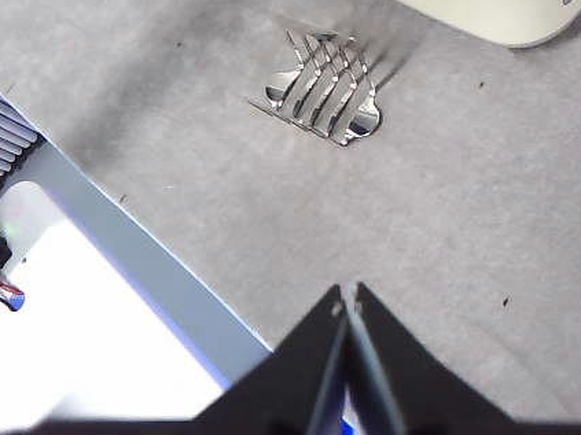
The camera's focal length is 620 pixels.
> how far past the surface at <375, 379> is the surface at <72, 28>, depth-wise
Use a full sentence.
The additional distance from the camera to the surface at <72, 28>, beyond the surface at <375, 379>, is 574 millimetres.
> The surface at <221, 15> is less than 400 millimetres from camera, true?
no
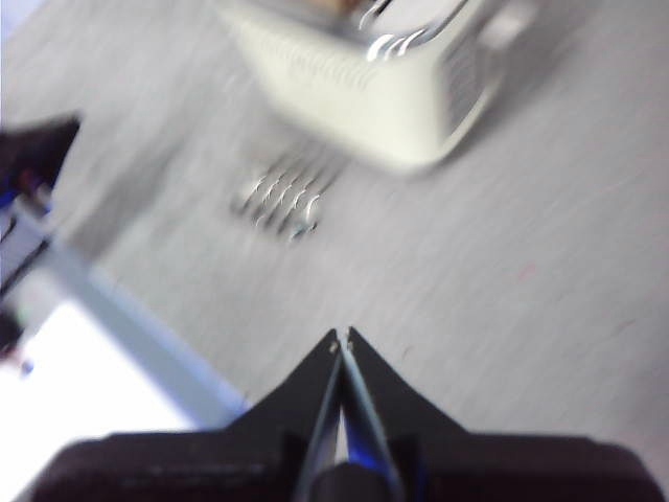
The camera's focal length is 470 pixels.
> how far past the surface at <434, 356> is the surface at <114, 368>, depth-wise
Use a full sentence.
The additional distance from the camera to the surface at <114, 368>, beyond the surface at <434, 356>, is 81 millimetres.
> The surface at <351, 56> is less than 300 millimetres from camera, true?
no
